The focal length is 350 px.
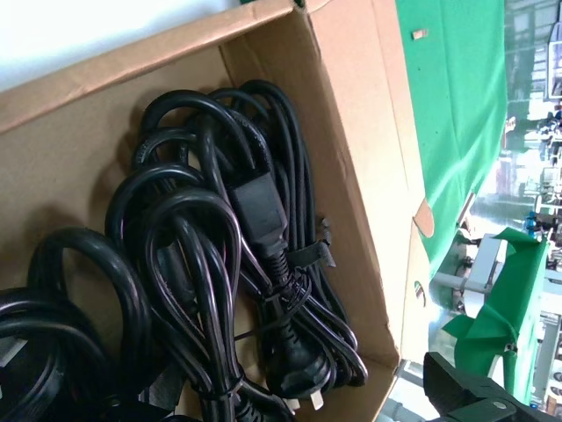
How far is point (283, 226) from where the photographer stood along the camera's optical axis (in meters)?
0.152

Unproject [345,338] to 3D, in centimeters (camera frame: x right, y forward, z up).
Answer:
(3.6, 19.5, -7.1)

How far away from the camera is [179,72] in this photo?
156mm

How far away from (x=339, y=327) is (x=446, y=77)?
36.4 centimetres

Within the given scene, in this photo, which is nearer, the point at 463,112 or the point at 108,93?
the point at 108,93

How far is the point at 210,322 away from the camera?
12.0 cm

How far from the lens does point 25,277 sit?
0.400 ft

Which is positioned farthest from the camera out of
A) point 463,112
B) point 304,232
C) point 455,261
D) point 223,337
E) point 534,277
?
point 455,261

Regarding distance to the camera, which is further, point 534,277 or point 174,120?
point 534,277

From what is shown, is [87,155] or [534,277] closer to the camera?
[87,155]

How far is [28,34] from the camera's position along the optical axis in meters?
0.118

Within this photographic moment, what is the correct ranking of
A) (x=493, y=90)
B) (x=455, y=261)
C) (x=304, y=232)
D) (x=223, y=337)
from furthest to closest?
(x=455, y=261) → (x=493, y=90) → (x=304, y=232) → (x=223, y=337)

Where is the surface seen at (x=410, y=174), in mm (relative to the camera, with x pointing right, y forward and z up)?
(136, 367, 41)

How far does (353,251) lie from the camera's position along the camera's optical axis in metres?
0.205

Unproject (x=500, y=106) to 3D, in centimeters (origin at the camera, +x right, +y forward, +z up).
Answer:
(38.7, 60.7, 19.0)

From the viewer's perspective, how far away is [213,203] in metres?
0.119

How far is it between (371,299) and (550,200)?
715.3cm

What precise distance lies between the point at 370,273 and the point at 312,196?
7.0cm

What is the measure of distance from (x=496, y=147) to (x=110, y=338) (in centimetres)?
68.7

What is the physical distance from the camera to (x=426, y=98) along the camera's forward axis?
0.385 m

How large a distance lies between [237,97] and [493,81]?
0.578 meters

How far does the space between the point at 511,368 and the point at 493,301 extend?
0.776 feet

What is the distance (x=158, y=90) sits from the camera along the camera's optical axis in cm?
15.0
